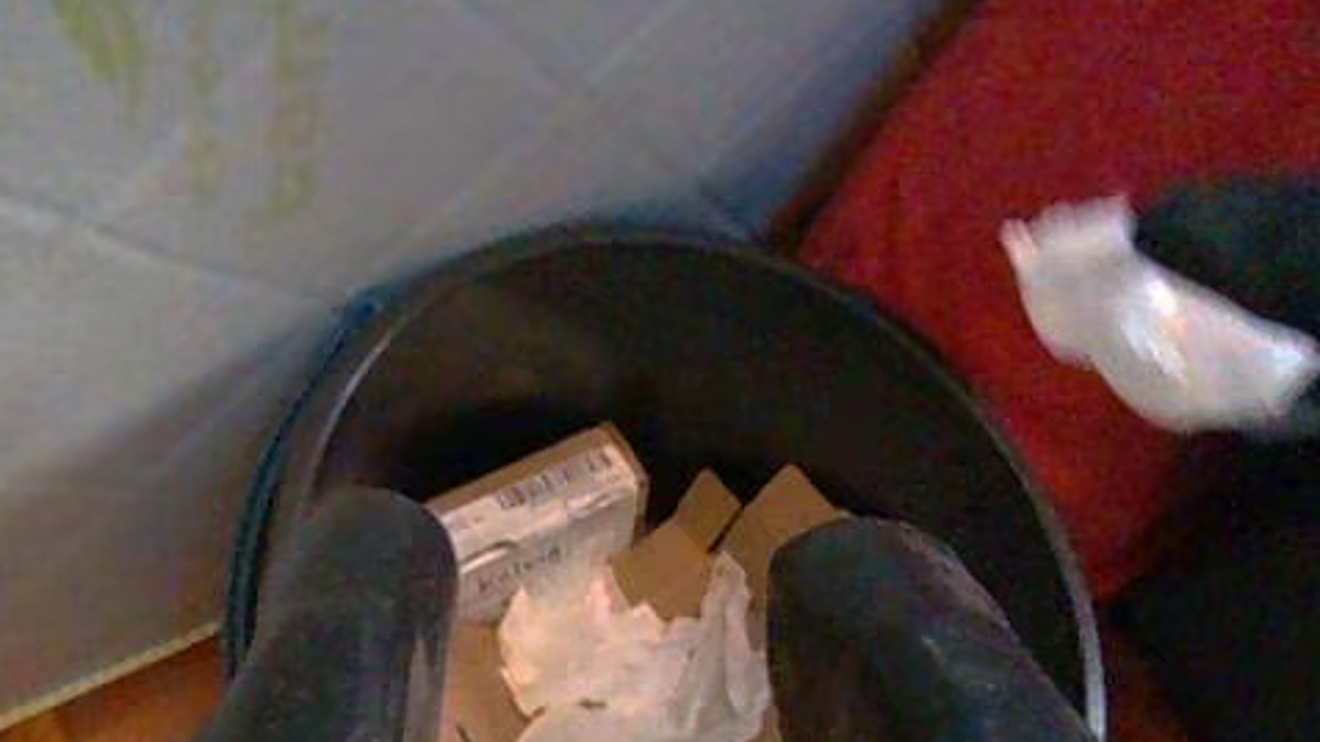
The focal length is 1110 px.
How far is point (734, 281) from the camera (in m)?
0.433
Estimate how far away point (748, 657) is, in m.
0.492
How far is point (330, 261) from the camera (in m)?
0.341
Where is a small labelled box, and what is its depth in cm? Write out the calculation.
Position in the image: (538, 499)
Edges: (515, 462), (559, 561)
Size in pixels = sqrt((559 - 515)^2 + (561 - 462)^2) = 108 px
Real size: about 4.8 cm
Distance from the camera = focal length * real size / size in pixels = 1110 * 4.8 / 108 = 49.3 cm
